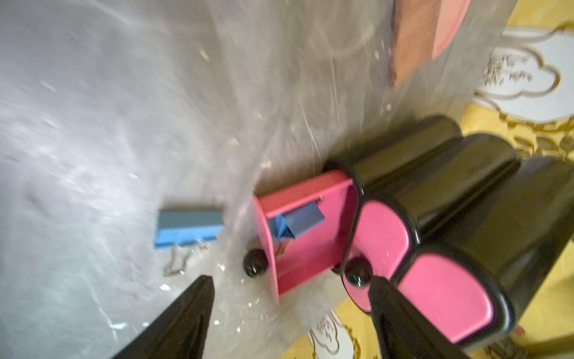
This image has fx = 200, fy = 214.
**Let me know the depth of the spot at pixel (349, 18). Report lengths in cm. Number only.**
16.4

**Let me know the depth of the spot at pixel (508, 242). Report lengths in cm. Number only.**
14.7

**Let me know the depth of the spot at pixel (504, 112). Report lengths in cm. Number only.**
38.1

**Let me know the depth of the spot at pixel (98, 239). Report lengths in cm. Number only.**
14.9

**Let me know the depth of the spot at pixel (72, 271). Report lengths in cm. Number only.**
15.0

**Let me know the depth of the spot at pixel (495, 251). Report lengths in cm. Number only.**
14.1

